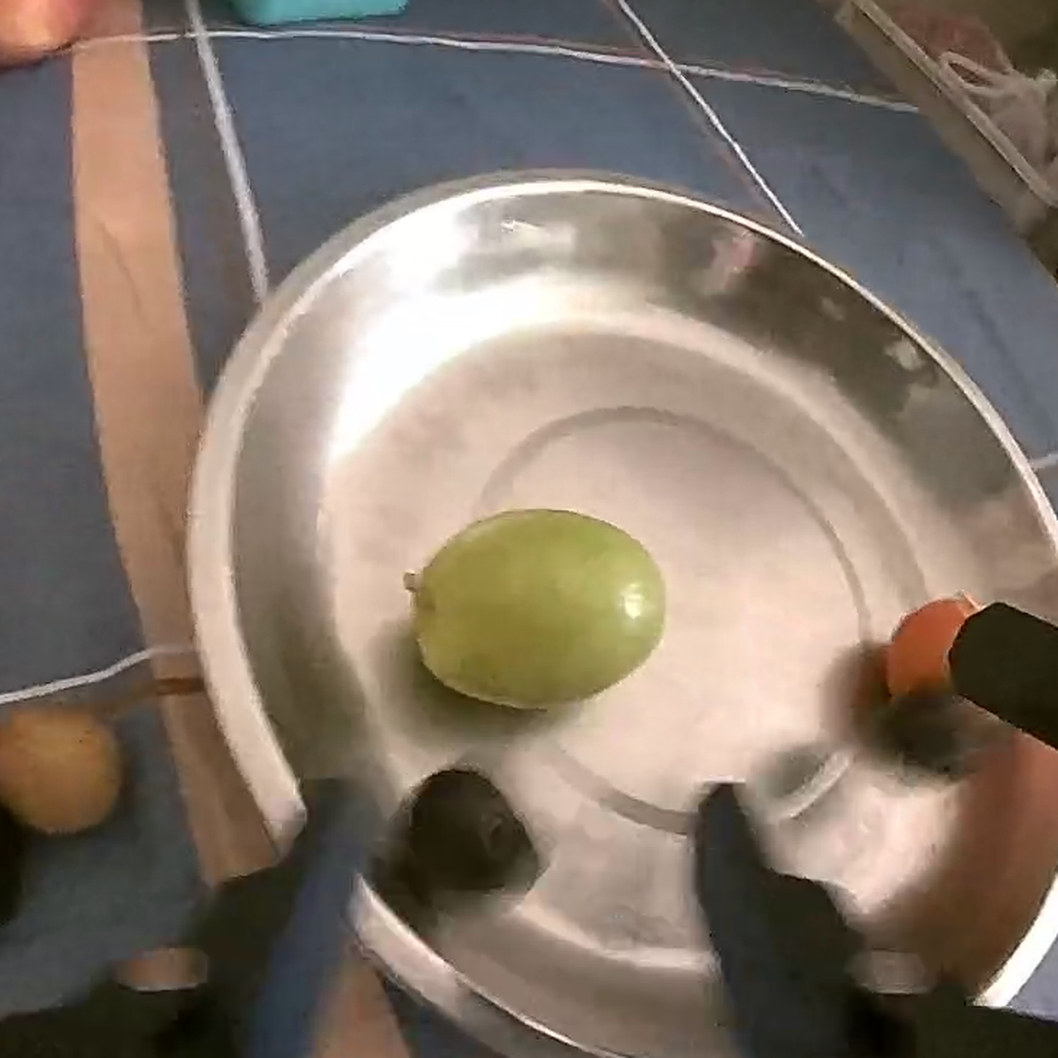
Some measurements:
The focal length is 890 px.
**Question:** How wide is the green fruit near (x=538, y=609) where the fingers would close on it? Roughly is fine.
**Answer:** 5 centimeters.

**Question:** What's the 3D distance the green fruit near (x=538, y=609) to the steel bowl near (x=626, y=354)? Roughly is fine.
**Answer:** 11 centimeters.

